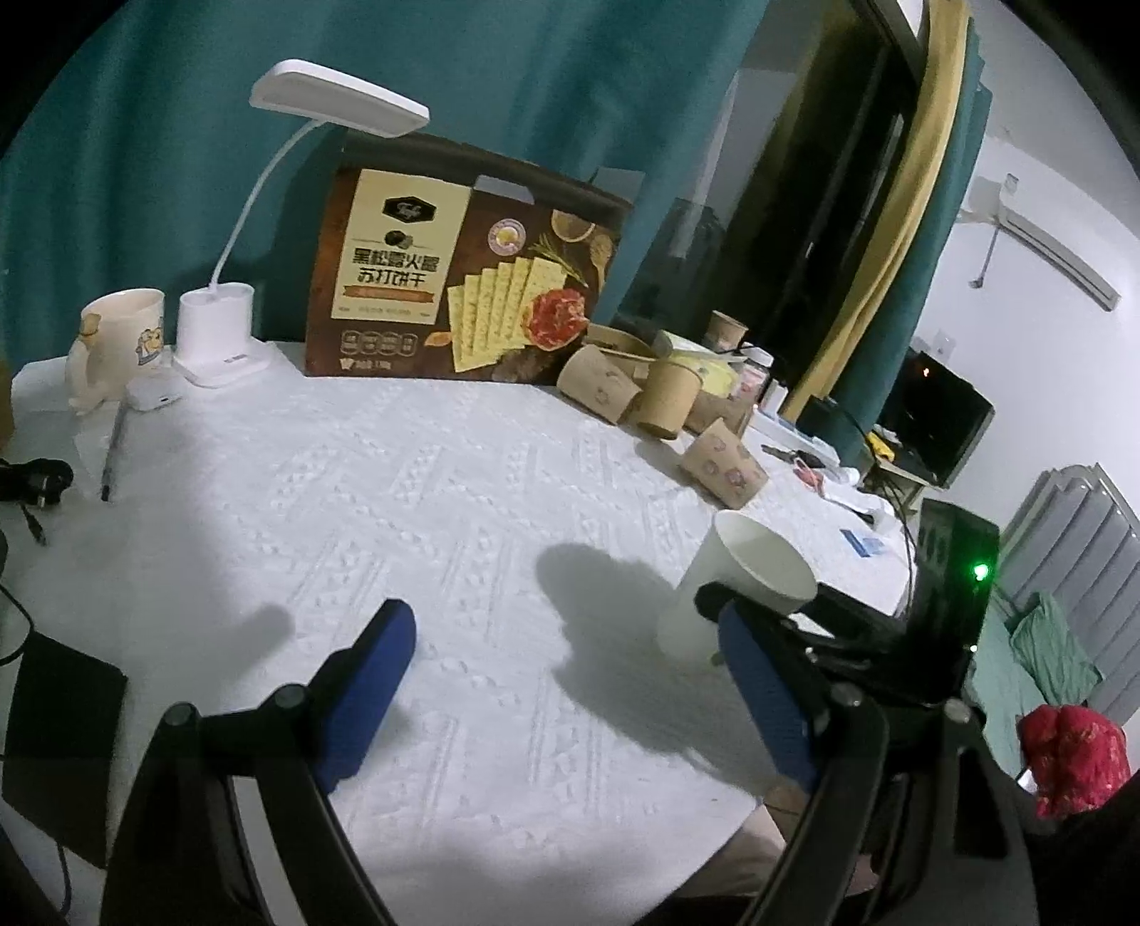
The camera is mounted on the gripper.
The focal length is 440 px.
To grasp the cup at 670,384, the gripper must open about 6.0 centimetres.
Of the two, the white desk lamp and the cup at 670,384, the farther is the cup.
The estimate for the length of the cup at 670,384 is 8.9 centimetres.
